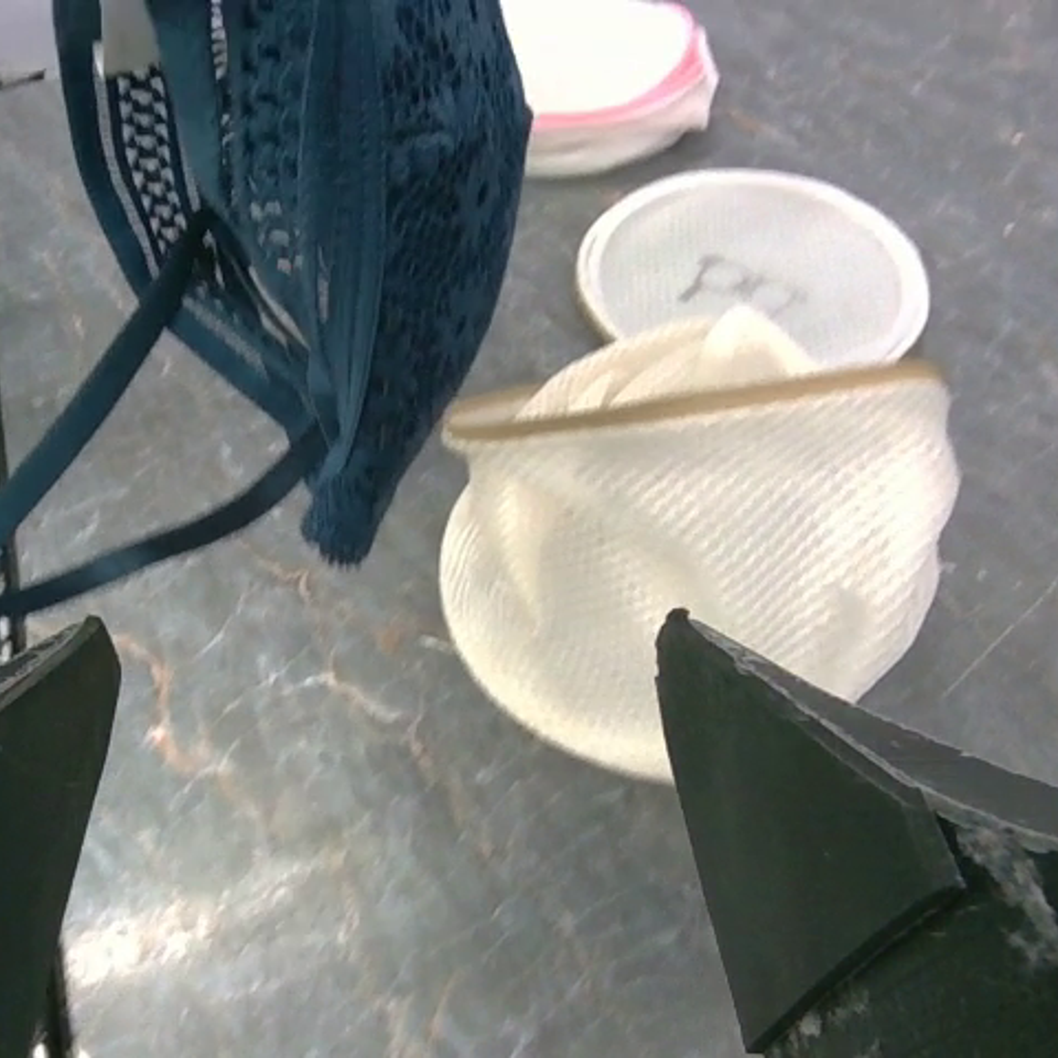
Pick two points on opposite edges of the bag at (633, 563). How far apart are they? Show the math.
Actual span ≈ 17.5 cm
Opposite edges: (449, 633), (949, 445)
Span in pixels = √((949 − 449)² + (633 − 445)²) = 534 px
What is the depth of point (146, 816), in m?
0.33
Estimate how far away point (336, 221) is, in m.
0.15
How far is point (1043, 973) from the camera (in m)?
0.06
